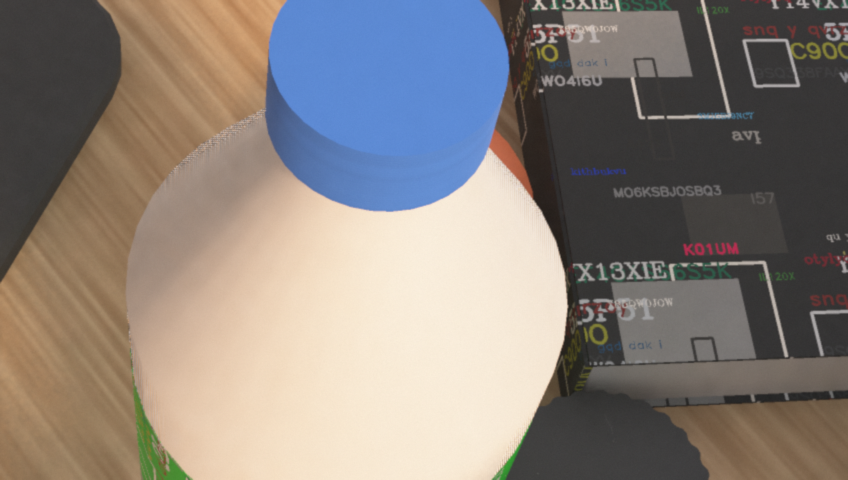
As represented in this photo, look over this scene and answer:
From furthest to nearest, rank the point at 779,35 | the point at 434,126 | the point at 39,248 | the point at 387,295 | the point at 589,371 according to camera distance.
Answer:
the point at 779,35 → the point at 39,248 → the point at 589,371 → the point at 387,295 → the point at 434,126

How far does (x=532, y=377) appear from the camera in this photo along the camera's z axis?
0.238 metres

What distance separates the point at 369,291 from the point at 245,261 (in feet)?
0.060

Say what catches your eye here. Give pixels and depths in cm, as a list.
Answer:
- bottle (348,265): 20.9 cm

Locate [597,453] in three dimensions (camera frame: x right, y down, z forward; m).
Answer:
(0.041, 0.051, 0.372)

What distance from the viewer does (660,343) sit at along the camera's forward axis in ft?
1.229

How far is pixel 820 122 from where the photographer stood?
0.413 meters

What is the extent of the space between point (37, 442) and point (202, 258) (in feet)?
0.545

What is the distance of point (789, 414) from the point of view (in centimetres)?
40.0

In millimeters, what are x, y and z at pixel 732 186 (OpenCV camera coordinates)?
(78, -14, 400)

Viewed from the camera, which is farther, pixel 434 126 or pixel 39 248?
pixel 39 248

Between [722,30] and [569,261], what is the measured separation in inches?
3.42

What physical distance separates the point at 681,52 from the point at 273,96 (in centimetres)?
24.4

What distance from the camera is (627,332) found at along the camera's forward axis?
0.375m

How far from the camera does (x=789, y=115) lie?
41.3cm

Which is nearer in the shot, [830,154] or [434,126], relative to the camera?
[434,126]

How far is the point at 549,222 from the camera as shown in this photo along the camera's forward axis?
1.316 feet

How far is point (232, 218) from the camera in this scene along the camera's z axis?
0.715ft
